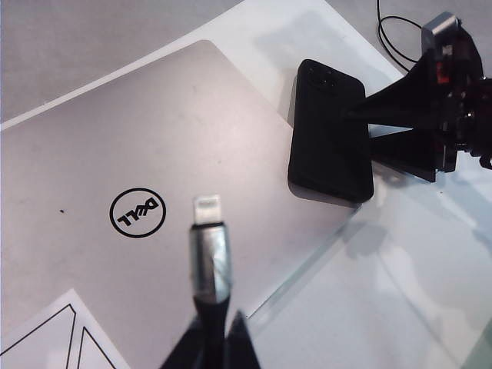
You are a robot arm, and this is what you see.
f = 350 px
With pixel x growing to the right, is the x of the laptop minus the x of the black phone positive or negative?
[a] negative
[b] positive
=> [a] negative
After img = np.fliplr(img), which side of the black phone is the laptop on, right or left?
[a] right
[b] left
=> [a] right
